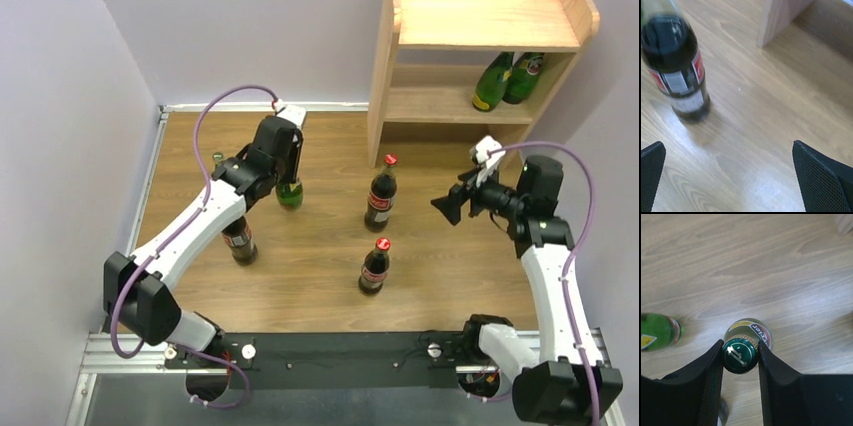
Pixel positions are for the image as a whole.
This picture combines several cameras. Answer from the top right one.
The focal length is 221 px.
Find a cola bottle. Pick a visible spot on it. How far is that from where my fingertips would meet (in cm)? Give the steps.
Where the fingertips would meet: pixel (727, 146), depth ~ 14.9 cm
Cola bottle: pixel (675, 71), depth ~ 22.5 cm
Forward = object depth - fingertip depth = 22.5 - 14.9 = 7.6 cm
Right of the fingertips ~ -5.5 cm
Down from the fingertips ~ -6.6 cm
Distance = sqrt(forward**2 + right**2 + down**2) = sqrt(7.6**2 + (-5.5)**2 + (-6.6)**2) = 11.5 cm
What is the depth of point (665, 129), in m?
0.380
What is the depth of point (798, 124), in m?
0.390
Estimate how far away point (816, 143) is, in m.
0.380
